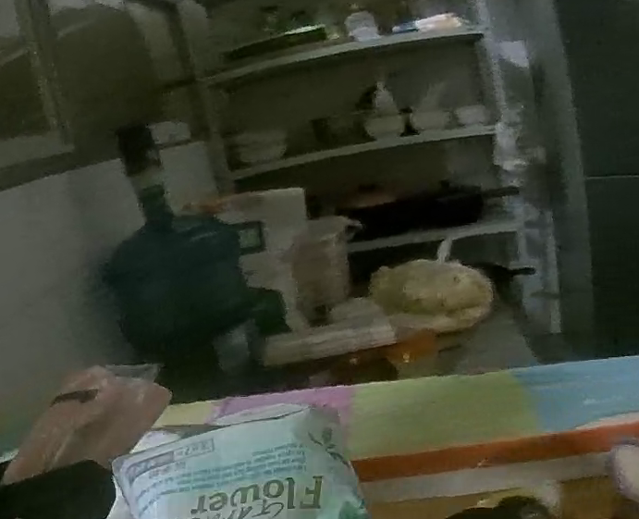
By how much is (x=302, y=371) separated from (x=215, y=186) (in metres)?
1.065

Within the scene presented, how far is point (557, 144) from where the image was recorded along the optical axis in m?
1.913

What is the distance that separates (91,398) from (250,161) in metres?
1.893

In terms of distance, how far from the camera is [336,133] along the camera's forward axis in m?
2.054

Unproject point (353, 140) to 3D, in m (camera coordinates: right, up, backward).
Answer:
(0.125, 0.436, -2.037)

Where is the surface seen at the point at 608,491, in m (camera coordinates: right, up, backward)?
(0.163, -0.116, -0.266)

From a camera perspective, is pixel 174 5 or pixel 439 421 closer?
pixel 439 421

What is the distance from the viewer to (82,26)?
1.413 meters

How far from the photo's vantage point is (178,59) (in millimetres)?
2067

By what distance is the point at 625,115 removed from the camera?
1638 mm

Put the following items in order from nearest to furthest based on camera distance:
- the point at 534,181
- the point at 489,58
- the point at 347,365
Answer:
the point at 347,365 → the point at 489,58 → the point at 534,181

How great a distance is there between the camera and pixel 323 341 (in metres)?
1.056

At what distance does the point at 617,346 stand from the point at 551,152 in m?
0.737

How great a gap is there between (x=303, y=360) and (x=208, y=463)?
95.5cm

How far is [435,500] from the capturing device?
29.0cm

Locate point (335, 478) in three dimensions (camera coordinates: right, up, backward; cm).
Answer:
(0.4, -4.5, -11.2)

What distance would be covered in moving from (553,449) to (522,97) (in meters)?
2.094

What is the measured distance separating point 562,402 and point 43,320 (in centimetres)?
78.9

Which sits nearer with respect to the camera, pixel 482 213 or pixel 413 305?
pixel 413 305

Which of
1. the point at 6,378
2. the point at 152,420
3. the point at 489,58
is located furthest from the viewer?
the point at 489,58

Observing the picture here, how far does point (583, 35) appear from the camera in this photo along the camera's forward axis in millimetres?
1586

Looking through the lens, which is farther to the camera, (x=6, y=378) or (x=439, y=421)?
(x=6, y=378)

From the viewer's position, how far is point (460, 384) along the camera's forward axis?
1.420 feet
